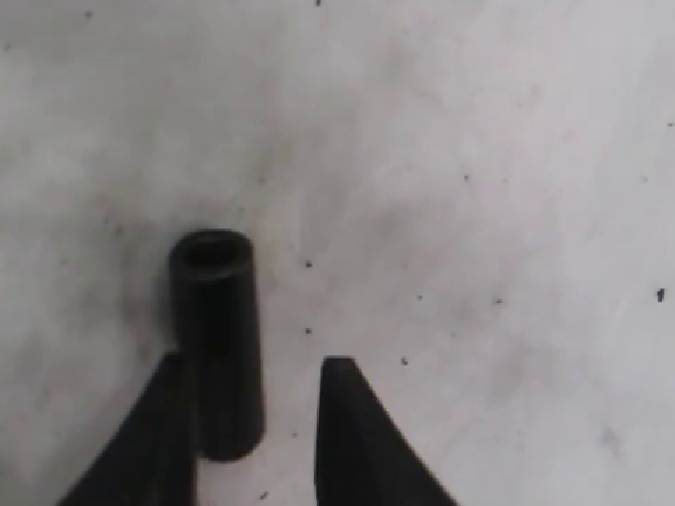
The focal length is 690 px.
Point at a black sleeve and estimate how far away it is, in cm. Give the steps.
Location: (218, 337)
Opposite edges: (208, 229), (225, 461)
Span in pixels = sqrt((225 - 208)^2 + (461 - 229)^2) = 233 px
True span: about 5.2 cm
Depth = focal length * true span / span in pixels = 690 * 5.2 / 233 = 15.4 cm
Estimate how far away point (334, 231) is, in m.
0.160
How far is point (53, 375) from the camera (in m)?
0.136
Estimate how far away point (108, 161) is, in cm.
12.9
